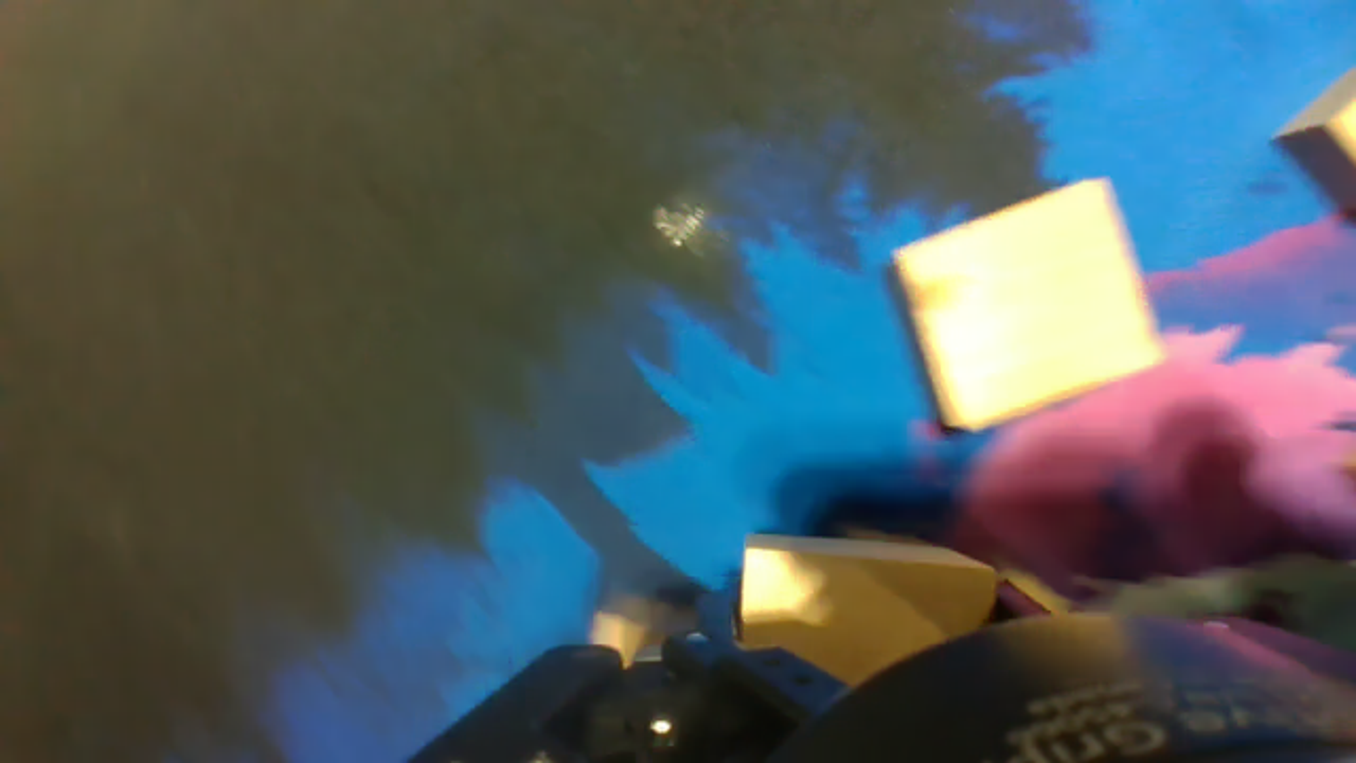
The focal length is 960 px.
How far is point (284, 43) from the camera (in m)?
0.291
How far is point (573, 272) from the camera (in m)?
0.292
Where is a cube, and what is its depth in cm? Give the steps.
Position in the image: (1028, 314)
Opposite edges: (916, 344), (1139, 269)
Span in pixels = sqrt((1139 - 916)^2 + (344 - 269)^2) = 235 px
True span: about 5.6 cm
Distance from the camera = focal length * true span / span in pixels = 960 * 5.6 / 235 = 22.9 cm
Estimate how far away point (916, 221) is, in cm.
28.6
